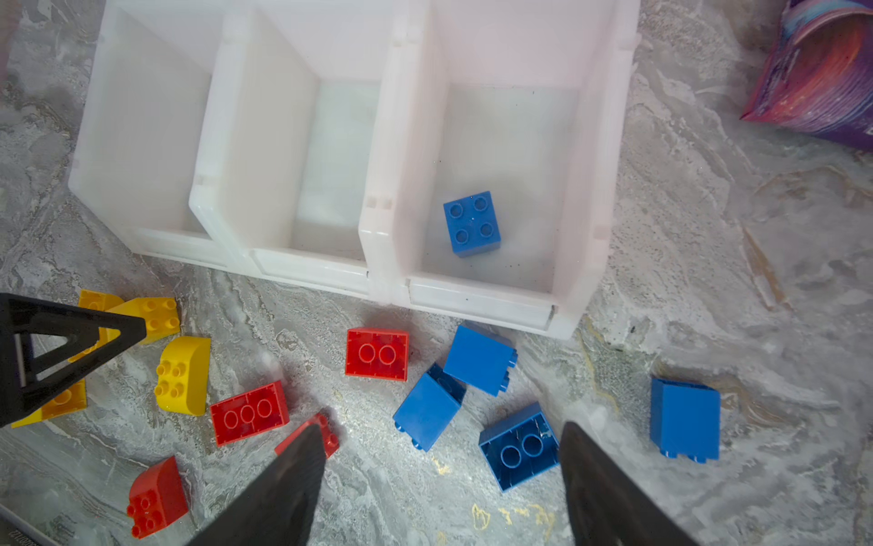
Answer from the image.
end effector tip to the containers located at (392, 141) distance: 14.1 centimetres
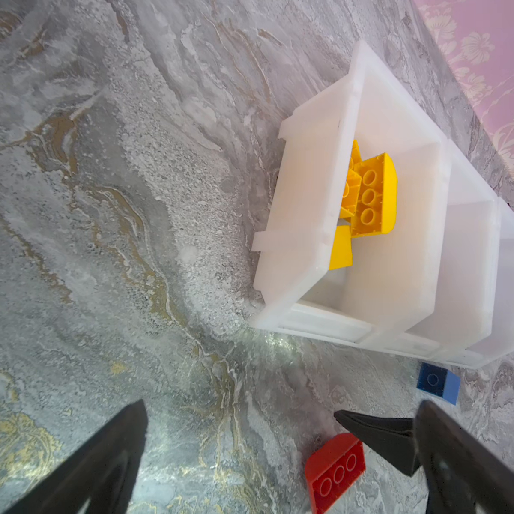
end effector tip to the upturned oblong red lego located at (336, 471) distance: 20.0 centimetres
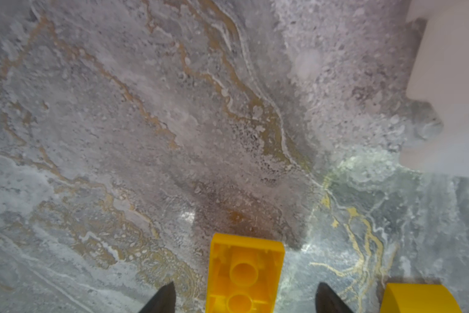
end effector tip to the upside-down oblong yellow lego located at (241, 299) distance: 0.8 centimetres
